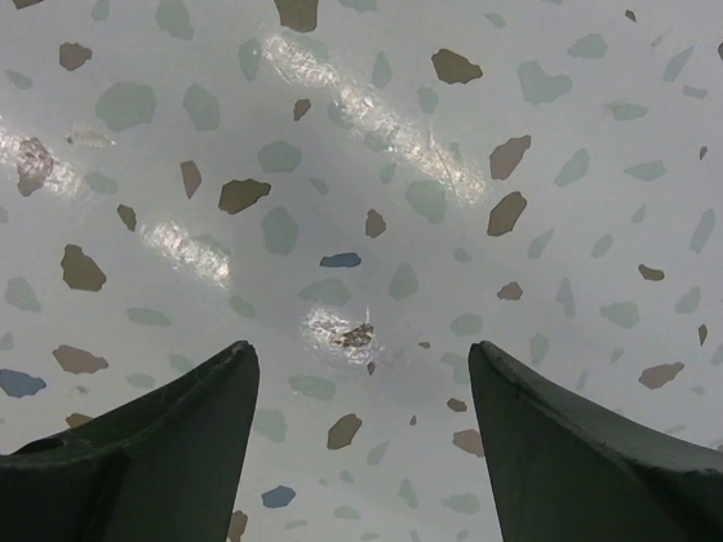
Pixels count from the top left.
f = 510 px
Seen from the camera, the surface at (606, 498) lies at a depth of 63 mm.
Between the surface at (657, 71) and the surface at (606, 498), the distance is 193 mm.
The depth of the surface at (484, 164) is 202 mm.
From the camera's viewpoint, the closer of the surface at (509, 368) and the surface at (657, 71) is the surface at (509, 368).
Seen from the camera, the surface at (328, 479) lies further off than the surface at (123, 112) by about 53 mm.
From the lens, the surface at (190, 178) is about 191 mm away.
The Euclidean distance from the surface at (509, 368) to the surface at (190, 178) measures 136 mm.
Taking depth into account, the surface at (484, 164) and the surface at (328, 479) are 158 mm apart.
